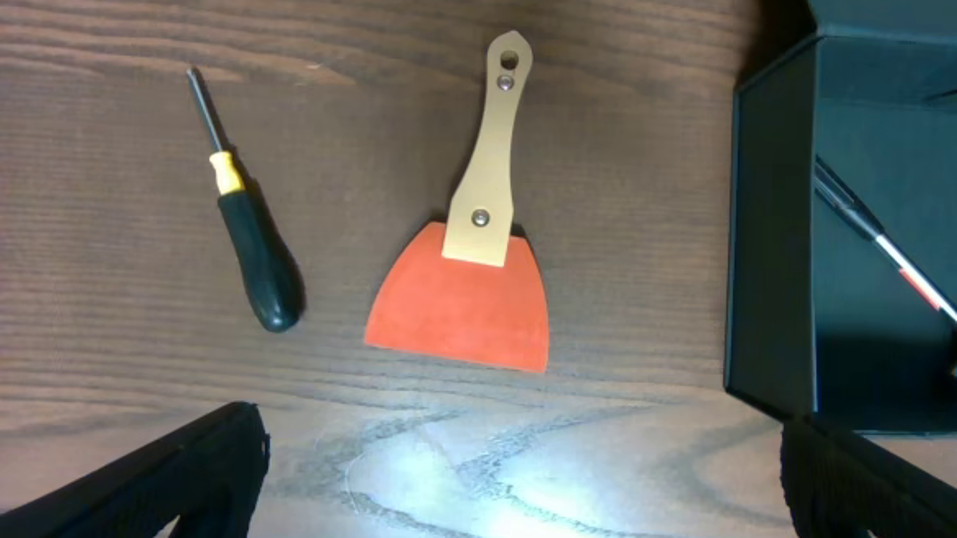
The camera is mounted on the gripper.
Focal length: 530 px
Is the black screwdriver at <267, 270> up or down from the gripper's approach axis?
down

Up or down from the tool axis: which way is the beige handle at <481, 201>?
down

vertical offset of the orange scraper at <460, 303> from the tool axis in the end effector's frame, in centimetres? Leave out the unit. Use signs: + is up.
-7.8

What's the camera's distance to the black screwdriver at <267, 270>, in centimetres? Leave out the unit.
27.0

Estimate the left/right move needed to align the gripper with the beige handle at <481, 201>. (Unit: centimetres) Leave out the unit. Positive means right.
-2.4

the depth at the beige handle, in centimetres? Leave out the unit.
28.4

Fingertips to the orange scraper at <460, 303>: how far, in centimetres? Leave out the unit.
19.0

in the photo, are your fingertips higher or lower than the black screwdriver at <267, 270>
lower

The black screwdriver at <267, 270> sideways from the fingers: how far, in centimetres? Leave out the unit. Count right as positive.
-13.2

